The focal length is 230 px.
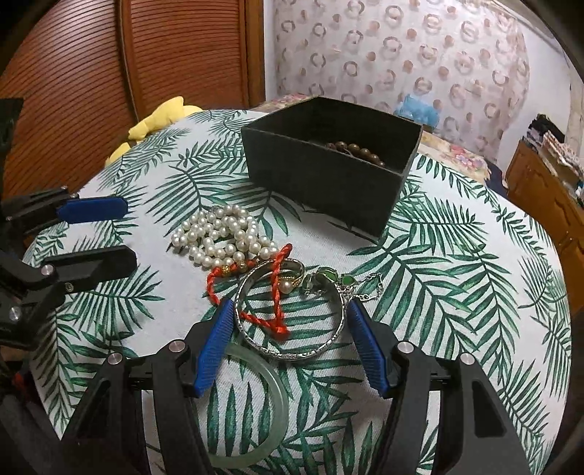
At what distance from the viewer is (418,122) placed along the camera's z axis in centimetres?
139.6

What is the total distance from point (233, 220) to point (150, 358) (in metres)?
0.11

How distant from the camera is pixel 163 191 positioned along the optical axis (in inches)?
8.10

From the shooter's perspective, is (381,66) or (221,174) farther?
(381,66)

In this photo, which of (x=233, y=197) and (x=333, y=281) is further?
(x=233, y=197)

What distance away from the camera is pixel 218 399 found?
9.4cm

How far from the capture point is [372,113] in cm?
20.0

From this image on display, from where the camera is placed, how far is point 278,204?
184mm

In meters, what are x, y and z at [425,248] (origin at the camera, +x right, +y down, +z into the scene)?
(0.105, 0.002, 0.153)

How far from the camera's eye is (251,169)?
190 mm

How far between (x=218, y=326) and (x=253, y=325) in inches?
1.33

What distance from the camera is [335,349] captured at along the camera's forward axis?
112 millimetres

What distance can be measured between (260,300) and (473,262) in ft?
0.57

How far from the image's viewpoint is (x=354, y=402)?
93 mm

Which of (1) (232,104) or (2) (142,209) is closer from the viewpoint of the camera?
(2) (142,209)

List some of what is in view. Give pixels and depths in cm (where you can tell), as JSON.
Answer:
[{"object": "silver bangle", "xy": [292, 311]}, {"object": "pale jade bangle", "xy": [255, 406]}, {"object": "red cord bracelet", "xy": [277, 291]}, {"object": "palm-leaf cloth", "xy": [456, 292], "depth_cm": 12.8}, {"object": "yellow plush toy", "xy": [157, 117], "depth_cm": 51.8}, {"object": "pearl strand", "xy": [222, 238]}]

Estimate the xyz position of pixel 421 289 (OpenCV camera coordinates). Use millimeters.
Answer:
(89, 29, 132)
